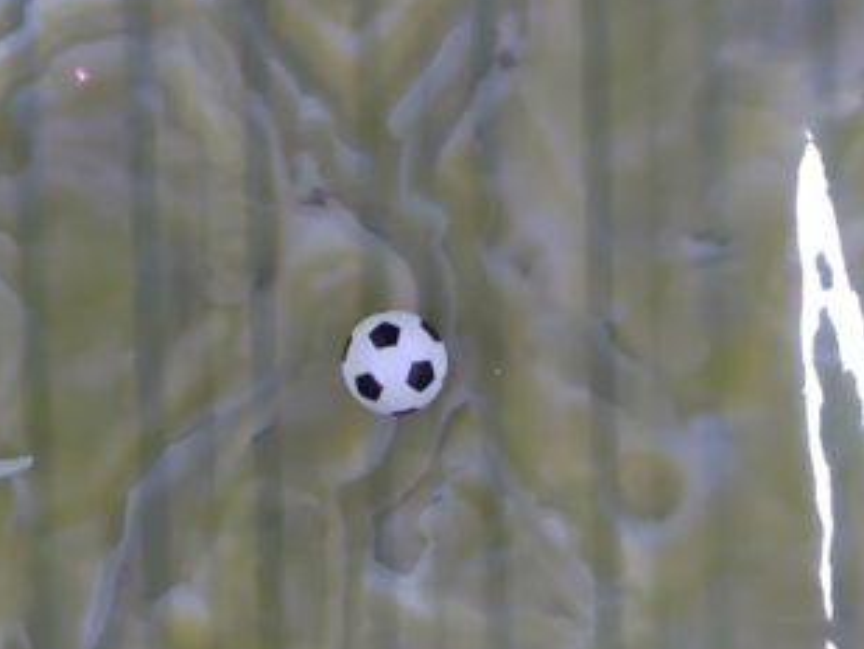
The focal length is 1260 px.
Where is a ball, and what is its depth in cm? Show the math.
Position in the image: (395, 353)
Opposite edges: (342, 363), (445, 363)
Span in the image = 445 - 342 = 103 px
Real span ≈ 3.4 cm
Distance from the camera = focal length × real span / span in the image = 1260 × 3.4 / 103 = 41.6 cm
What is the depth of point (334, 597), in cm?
44.7
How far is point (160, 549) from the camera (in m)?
0.445
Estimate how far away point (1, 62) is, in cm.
44.1
